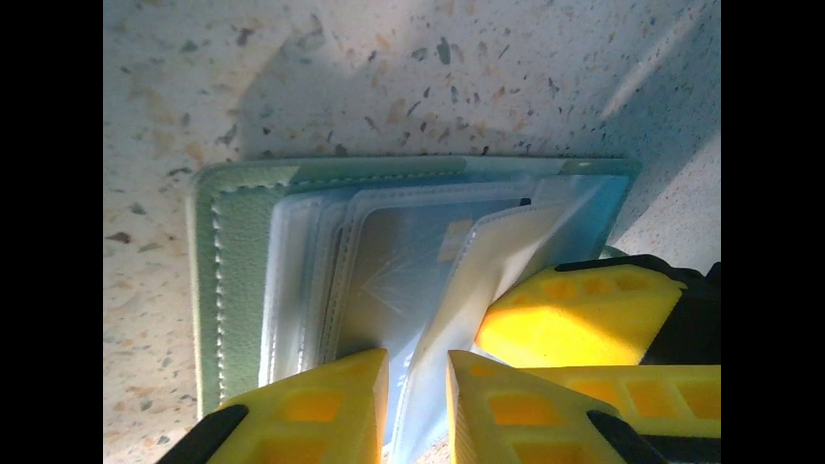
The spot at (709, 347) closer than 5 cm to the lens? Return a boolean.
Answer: false
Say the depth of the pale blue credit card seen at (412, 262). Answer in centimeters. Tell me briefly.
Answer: The camera is 9.0 cm from the pale blue credit card seen at (412, 262).
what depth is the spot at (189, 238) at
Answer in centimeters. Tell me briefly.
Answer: 6.1 cm.
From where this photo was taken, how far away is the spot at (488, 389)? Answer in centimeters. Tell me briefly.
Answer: Roughly 7.0 cm from the viewpoint.
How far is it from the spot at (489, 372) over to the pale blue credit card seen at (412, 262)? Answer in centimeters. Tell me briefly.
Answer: 3.0 cm or so.
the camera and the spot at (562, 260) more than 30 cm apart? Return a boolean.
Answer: false
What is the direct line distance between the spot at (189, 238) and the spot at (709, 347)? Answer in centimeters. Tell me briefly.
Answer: The distance is about 15.1 cm.
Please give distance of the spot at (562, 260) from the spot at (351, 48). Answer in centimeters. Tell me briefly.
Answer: 12.0 cm
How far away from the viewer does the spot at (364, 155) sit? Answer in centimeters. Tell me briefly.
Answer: Estimated at 7.4 cm.
